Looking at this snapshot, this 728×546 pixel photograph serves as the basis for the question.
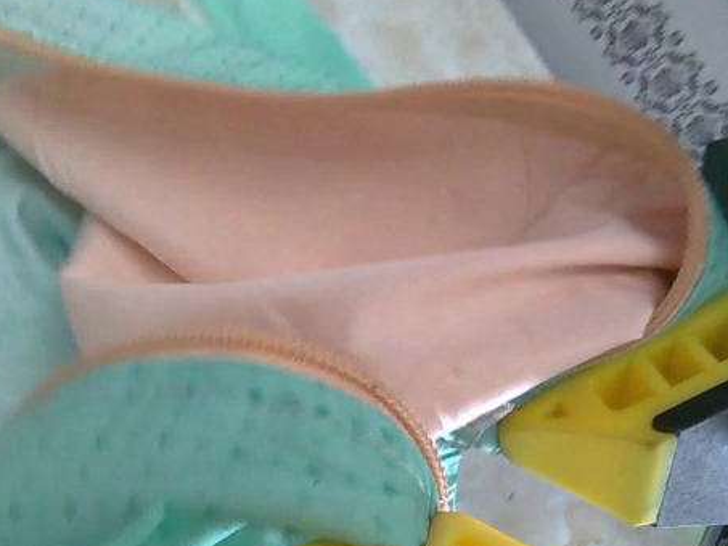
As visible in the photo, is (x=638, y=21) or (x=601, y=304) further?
(x=638, y=21)

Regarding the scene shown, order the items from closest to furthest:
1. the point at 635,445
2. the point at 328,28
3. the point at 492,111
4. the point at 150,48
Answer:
the point at 635,445 → the point at 492,111 → the point at 150,48 → the point at 328,28

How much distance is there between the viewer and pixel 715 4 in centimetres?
58.7

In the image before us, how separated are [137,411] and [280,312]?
0.171 ft

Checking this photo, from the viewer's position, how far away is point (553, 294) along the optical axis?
0.127 metres

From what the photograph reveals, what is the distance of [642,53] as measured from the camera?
63.9 cm

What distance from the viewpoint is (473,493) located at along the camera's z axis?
29.9 centimetres

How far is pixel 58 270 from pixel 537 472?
163mm

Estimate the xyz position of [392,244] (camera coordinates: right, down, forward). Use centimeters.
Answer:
(0.8, -0.7, 16.1)

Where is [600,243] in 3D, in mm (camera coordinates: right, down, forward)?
(50, -6, 131)

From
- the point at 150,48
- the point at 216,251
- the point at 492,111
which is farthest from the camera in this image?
the point at 150,48

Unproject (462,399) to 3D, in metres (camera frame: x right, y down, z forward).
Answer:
(0.018, 0.024, 0.116)

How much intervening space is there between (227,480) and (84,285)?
0.413ft

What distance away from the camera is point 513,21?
0.657 m

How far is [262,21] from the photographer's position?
1.242 feet

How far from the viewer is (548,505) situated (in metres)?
0.326

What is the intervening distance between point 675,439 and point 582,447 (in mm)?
19

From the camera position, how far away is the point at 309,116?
17.1cm

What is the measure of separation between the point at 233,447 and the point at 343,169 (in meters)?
0.102

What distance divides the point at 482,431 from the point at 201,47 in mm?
150

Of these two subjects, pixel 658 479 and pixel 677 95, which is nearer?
pixel 658 479

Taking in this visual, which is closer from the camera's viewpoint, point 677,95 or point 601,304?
point 601,304

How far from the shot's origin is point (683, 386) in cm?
12.1
